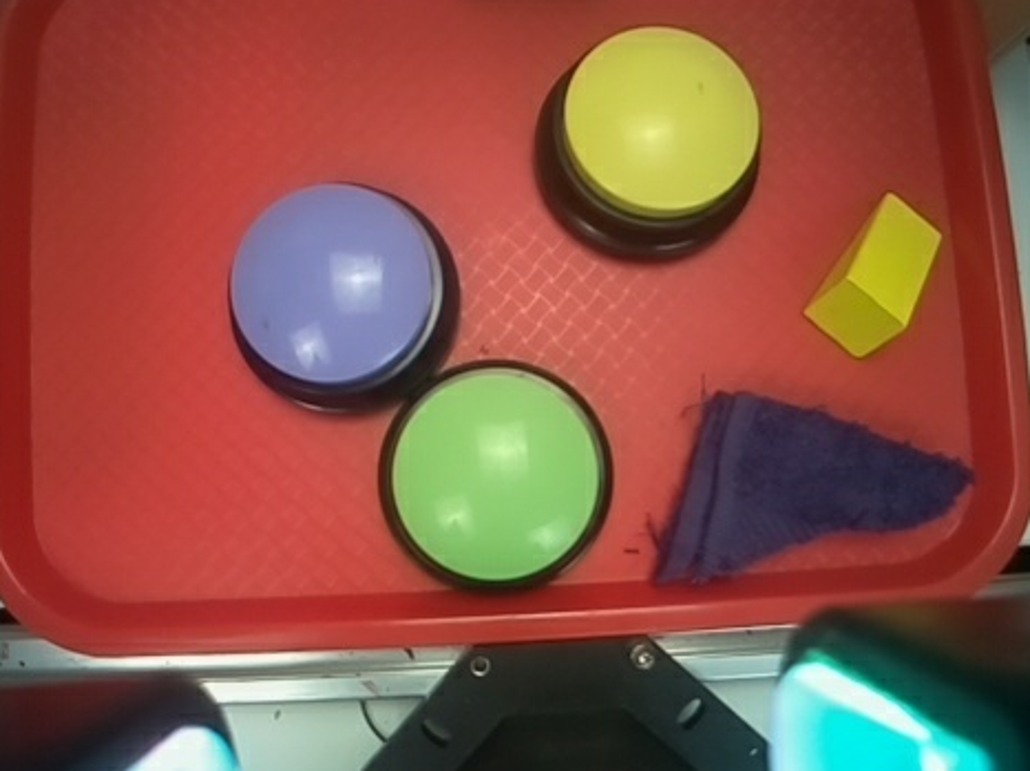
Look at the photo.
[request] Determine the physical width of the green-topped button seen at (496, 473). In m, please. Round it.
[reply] Around 0.08m, I'd say.
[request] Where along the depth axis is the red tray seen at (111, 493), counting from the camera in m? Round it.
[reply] 0.28m.
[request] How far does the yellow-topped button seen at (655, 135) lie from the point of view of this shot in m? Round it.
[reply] It's about 0.25m away.
